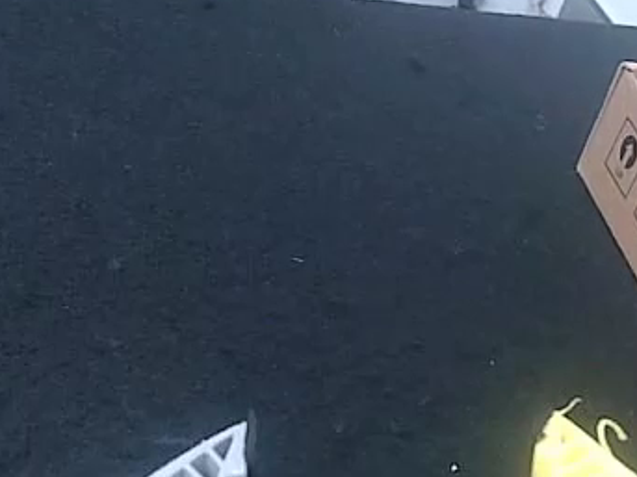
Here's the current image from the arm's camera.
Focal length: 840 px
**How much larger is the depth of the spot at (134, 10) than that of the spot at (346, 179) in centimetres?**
The depth of the spot at (134, 10) exceeds that of the spot at (346, 179) by 6.7 centimeters.

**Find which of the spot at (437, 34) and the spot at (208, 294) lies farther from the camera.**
From the camera's viewpoint, the farther of the spot at (437, 34) and the spot at (208, 294) is the spot at (437, 34).

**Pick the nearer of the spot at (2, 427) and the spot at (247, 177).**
Between the spot at (2, 427) and the spot at (247, 177), the one that comes first in depth is the spot at (2, 427).

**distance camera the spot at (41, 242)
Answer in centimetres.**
The distance from the camera to the spot at (41, 242) comes out to 28.0 centimeters.

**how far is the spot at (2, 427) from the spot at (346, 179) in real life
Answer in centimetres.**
The spot at (346, 179) and the spot at (2, 427) are 15.8 centimeters apart.

